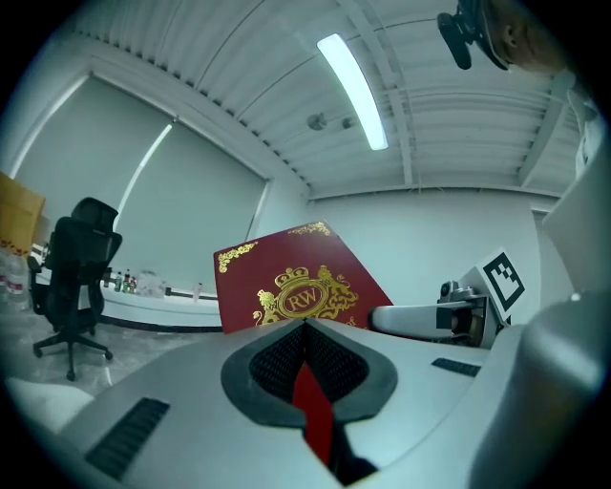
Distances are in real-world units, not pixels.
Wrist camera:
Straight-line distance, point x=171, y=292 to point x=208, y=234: 0.9 m.
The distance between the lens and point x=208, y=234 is 1.8 m.
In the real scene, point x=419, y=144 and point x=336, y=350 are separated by 2.5 m, point to point.
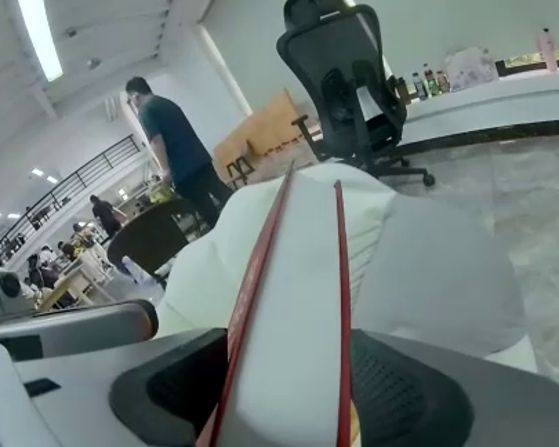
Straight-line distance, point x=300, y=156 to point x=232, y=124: 1.5 m.
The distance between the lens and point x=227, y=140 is 3.2 m.
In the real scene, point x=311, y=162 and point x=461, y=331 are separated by 2.1 m, point to point.
